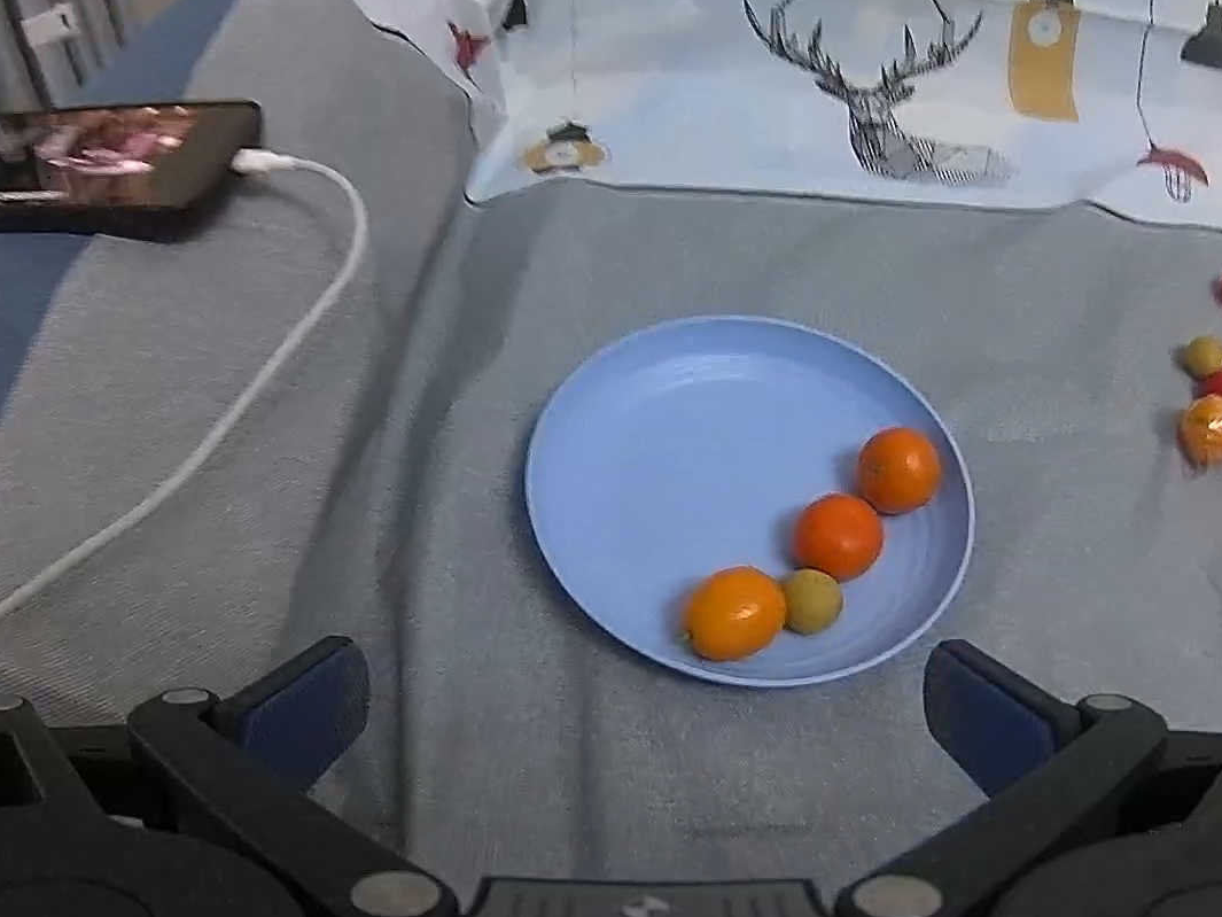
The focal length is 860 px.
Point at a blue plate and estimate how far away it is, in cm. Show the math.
Location: (677, 455)
Edge pixels: (527, 502), (971, 502)
Size in the image = 971 − 527 = 444 px
Physical size ≈ 19.6 cm
Depth = focal length × physical size ÷ size in the image = 860 × 19.6 ÷ 444 = 38.0 cm
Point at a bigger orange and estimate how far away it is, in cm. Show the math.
Location: (837, 533)
Edge pixels: (799, 519), (880, 552)
Size in the image = √((880 − 799)² + (552 − 519)²) = 87 px
Physical size ≈ 3.7 cm
Depth = focal length × physical size ÷ size in the image = 860 × 3.7 ÷ 87 = 36.6 cm
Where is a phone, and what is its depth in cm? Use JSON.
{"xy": [98, 170], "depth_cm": 26.1}
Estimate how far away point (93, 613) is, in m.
0.182
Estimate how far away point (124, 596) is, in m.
0.191
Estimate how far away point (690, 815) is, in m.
0.290
